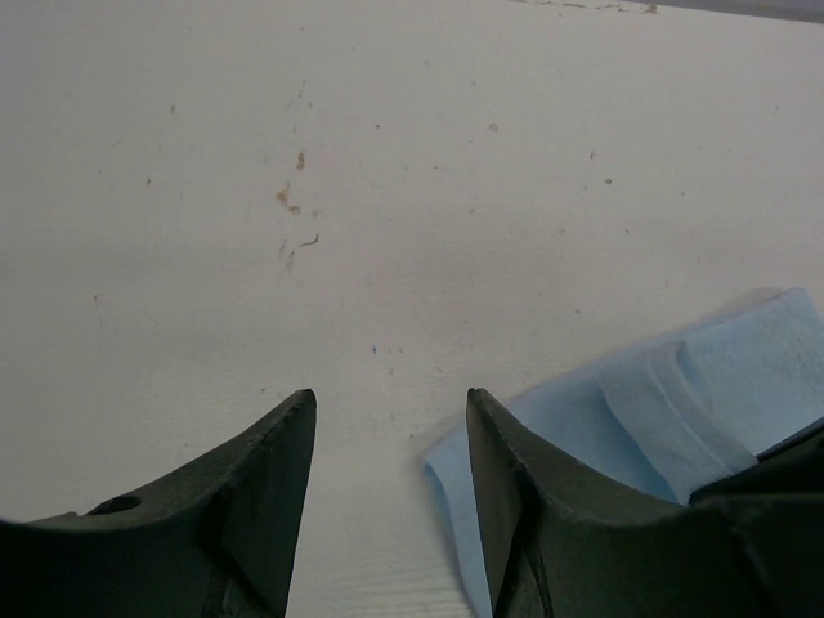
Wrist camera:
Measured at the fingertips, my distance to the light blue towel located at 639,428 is 275 mm.
